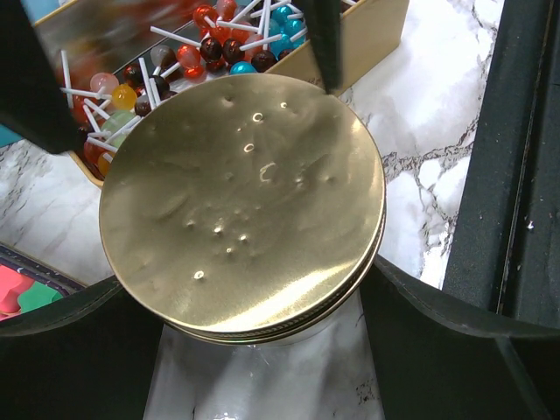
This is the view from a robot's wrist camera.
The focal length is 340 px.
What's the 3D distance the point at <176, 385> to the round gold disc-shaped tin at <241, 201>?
Somewhere around 9.3 centimetres.
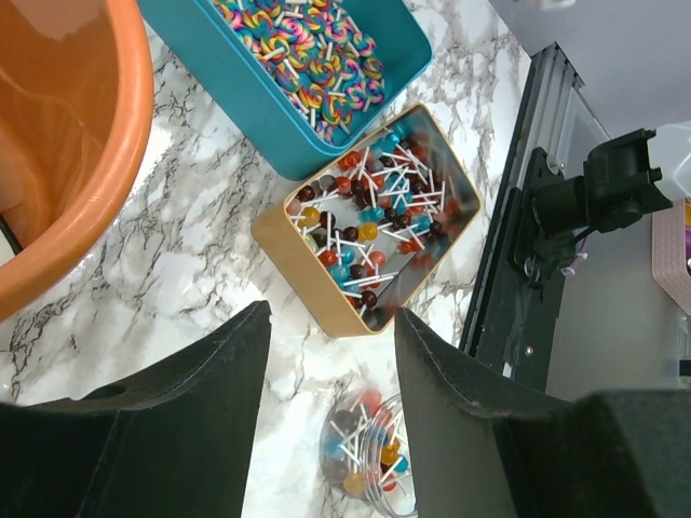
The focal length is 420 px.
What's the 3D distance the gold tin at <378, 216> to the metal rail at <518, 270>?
Somewhere around 22.8 centimetres.
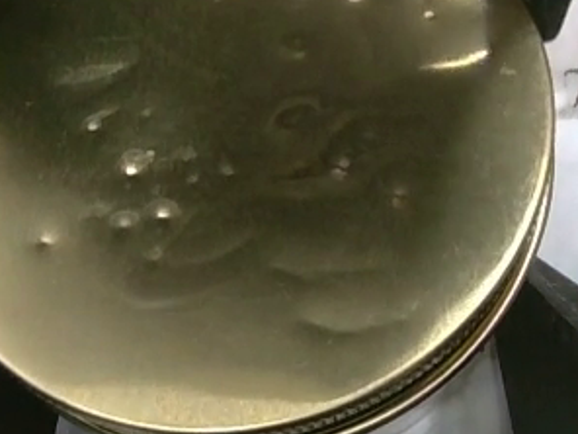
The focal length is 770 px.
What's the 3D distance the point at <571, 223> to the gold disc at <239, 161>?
Somewhere around 8.9 centimetres.
